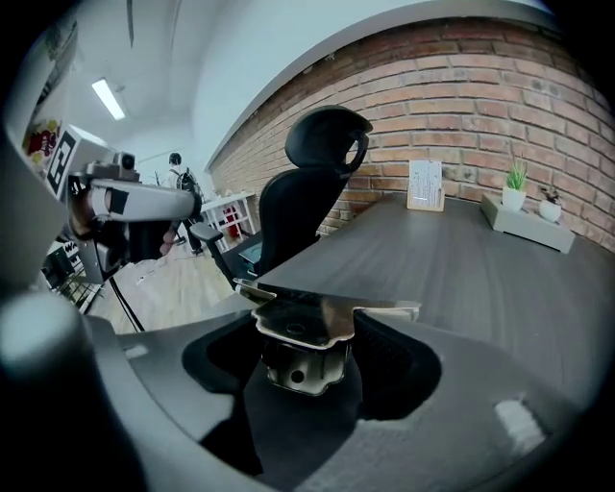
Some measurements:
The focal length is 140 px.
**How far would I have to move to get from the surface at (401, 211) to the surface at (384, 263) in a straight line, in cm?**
About 24 cm.

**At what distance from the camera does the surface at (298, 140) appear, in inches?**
About 12 in.

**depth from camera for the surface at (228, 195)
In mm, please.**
About 1809 mm.

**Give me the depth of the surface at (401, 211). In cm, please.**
About 34 cm.

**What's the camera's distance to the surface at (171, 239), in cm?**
About 12 cm.

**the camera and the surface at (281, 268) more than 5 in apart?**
Yes.

